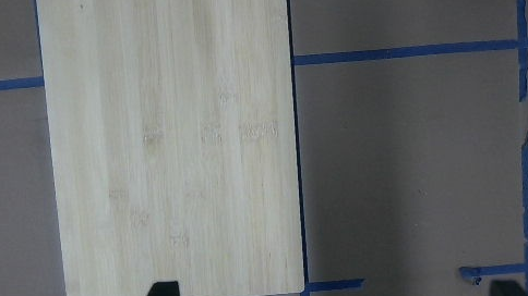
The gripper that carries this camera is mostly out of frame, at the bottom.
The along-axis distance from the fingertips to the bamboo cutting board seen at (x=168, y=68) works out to 34.8 centimetres.
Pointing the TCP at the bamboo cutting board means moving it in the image up.
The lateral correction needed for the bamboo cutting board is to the left.
